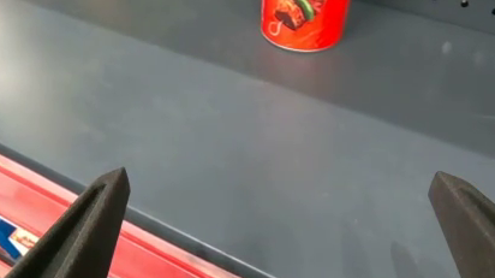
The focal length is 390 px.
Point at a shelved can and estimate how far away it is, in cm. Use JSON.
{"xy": [305, 3], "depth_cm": 28.5}
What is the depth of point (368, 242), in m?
0.21
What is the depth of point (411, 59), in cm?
30.2
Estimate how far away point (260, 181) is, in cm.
23.8
